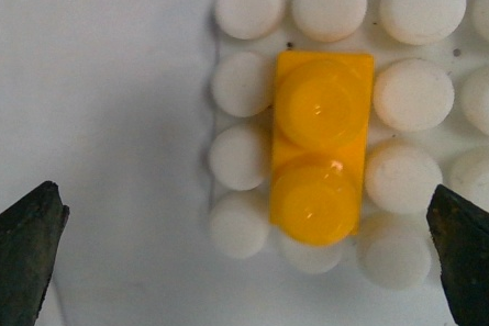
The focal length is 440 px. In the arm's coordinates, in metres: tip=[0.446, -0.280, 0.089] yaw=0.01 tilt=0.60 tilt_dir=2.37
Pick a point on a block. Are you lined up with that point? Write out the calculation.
Block: at (319, 146)
Going straight down, the gripper lands at: (289, 161)
Error right in the image: about 0.010 m
Error up in the image: about 0.007 m
Image right, in the arm's axes = (cos(yaw), sin(yaw)) = (cos(0.01), sin(0.01)) = (1.000, 0.010)
Image up, in the arm's axes = (-sin(yaw), cos(yaw)) = (-0.010, 1.000)
Move = error right * image right + error up * image up = 0.010 * (1.000, 0.010) + 0.007 * (-0.010, 1.000) = (0.010, 0.007) m
New position = tip + move = (0.446, -0.280) + (0.010, 0.007) = (0.456, -0.273) m
Length of the move = sqrt(0.010^2 + 0.007^2) = 0.012 m
Lined up (within 0.02 m)? 0.012 < 0.02, so yes
